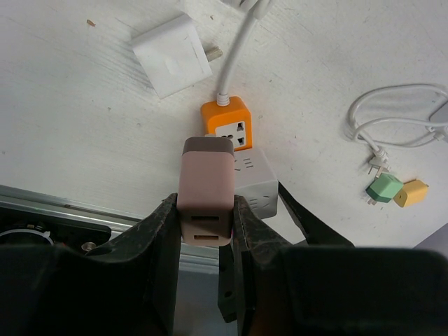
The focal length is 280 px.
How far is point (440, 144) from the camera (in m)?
0.47
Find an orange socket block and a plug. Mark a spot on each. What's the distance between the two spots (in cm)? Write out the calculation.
Orange socket block: at (229, 122), depth ≈ 29.4 cm
Plug: at (170, 52), depth ≈ 23.5 cm
Difference in the image plane ≈ 7.2 cm
Depth difference = 29.4 − 23.5 = 5.9 cm
Total distance = √(difference in the image plane² + depth difference²) = √(7.2² + 5.9²) = 9.3 cm
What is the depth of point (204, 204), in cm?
12.1
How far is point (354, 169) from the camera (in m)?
0.45
